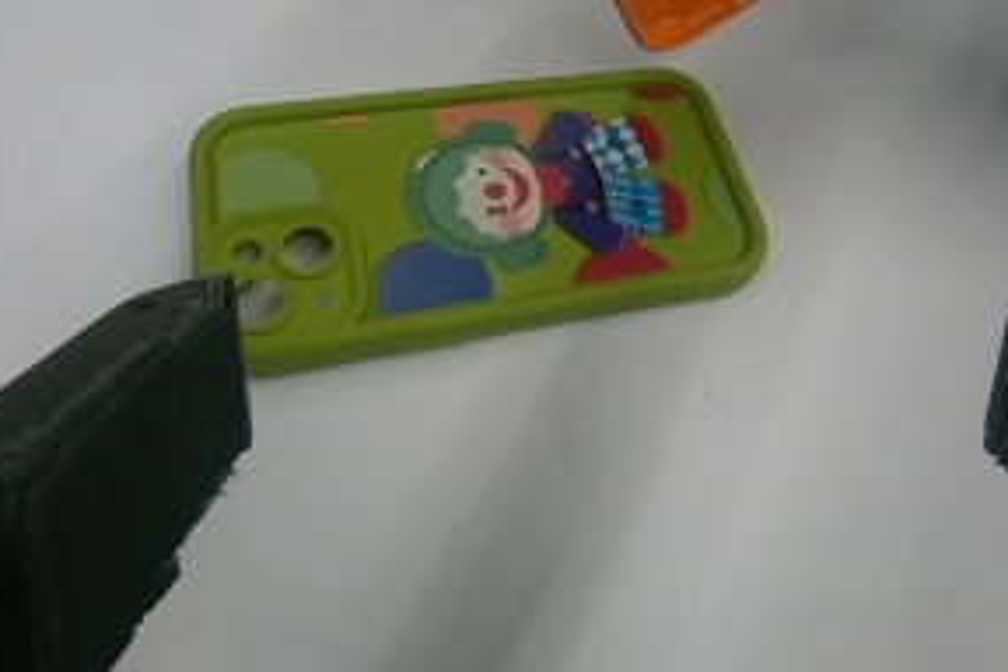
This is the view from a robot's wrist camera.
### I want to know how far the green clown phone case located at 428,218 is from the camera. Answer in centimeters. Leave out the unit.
20.3

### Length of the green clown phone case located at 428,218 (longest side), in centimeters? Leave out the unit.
15.0

